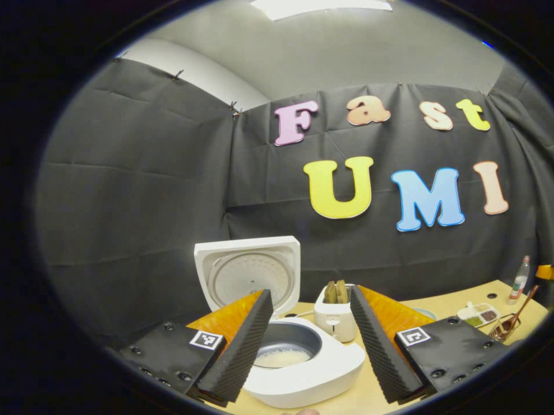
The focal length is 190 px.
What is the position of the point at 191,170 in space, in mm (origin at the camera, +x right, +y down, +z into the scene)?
(-502, -238, 974)

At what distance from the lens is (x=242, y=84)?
223.5 cm

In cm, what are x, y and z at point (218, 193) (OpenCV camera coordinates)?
(-37.6, -10.1, 113.2)

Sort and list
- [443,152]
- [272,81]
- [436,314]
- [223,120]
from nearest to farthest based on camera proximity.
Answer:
1. [436,314]
2. [443,152]
3. [223,120]
4. [272,81]

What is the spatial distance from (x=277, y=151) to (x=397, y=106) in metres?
0.790

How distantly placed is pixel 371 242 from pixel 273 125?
1.027 metres

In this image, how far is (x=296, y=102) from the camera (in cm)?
108.9

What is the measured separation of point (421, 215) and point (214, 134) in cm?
135.5

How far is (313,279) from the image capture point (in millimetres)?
876

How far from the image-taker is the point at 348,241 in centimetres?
81.6

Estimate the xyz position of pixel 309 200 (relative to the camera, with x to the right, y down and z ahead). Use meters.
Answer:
(0.166, -0.042, 0.930)

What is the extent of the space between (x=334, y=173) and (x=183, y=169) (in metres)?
0.826

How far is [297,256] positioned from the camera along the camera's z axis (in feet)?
1.501

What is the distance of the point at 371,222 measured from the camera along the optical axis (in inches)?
30.30

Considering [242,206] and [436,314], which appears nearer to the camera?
[436,314]

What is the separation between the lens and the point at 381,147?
767mm

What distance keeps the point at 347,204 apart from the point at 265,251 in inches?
21.65

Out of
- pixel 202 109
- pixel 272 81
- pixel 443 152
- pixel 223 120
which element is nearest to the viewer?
pixel 443 152

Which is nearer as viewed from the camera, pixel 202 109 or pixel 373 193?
pixel 373 193

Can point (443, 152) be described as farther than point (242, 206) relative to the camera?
No

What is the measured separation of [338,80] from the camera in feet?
6.679

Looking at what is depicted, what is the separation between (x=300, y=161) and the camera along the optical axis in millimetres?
991

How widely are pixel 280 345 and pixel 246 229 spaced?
2.543 ft
